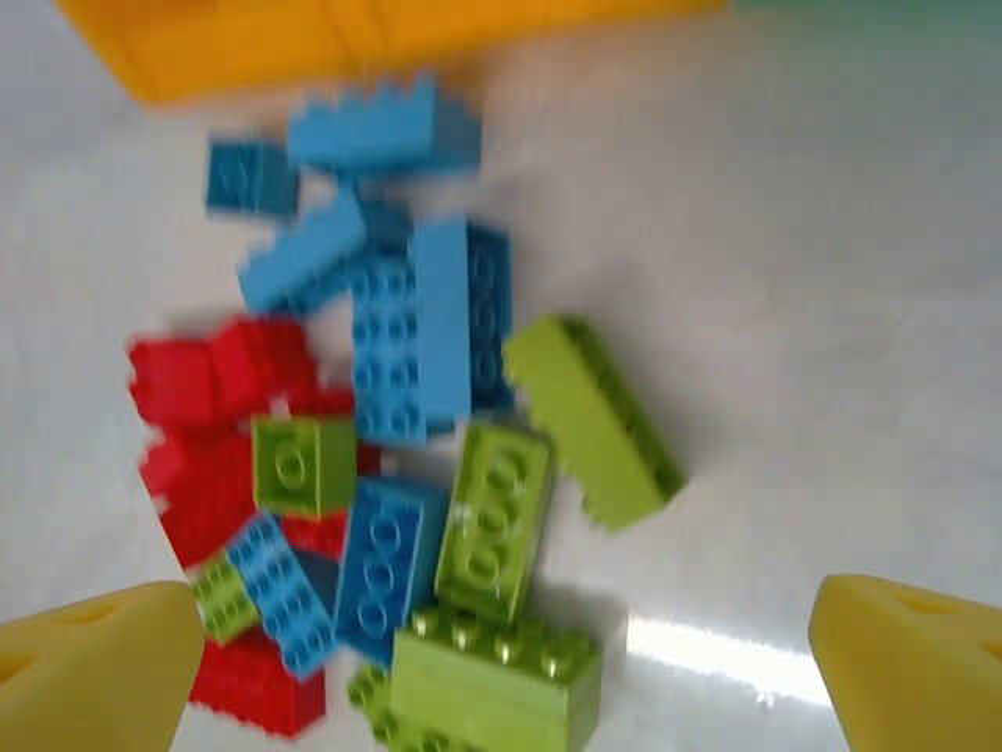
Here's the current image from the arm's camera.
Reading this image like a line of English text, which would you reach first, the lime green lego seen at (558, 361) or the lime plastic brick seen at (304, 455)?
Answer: The lime plastic brick.
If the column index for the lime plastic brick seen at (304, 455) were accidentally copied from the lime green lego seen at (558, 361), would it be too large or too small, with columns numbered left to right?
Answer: Too large.
